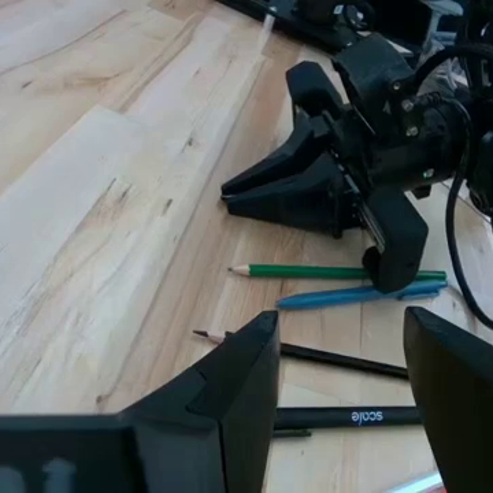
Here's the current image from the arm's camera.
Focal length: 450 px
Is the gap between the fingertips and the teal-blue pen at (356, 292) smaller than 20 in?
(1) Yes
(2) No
1
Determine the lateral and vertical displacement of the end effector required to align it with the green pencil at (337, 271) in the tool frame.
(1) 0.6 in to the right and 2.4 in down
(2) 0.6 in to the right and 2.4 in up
1
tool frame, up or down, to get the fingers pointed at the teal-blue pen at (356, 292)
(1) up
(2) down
2
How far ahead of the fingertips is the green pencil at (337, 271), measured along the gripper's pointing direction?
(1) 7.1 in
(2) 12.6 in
1
